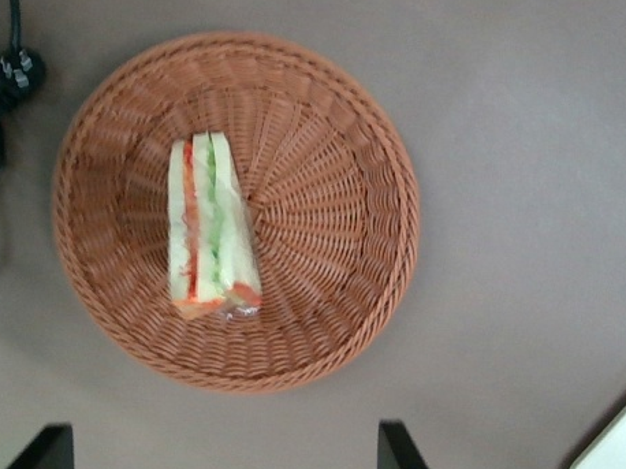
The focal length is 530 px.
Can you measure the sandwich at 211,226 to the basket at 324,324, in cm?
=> 14.1
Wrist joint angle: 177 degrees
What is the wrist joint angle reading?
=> 177 degrees
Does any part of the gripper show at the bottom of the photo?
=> Yes, two dark fingertips.
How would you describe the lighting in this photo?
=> The lighting is soft and a little dim, with the left side in more shadow.
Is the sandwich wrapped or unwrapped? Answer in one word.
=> Wrapped
